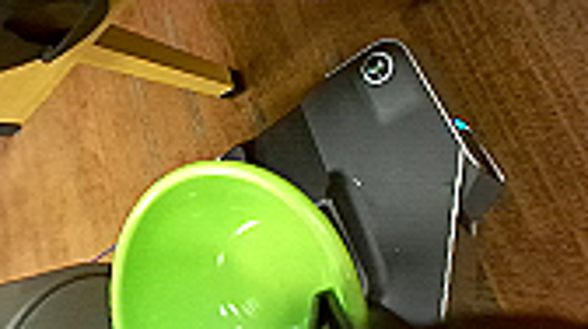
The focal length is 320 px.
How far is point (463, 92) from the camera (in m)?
0.72
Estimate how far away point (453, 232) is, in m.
0.45
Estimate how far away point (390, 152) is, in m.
0.52
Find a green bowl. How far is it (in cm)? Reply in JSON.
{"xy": [229, 253], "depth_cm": 17.6}
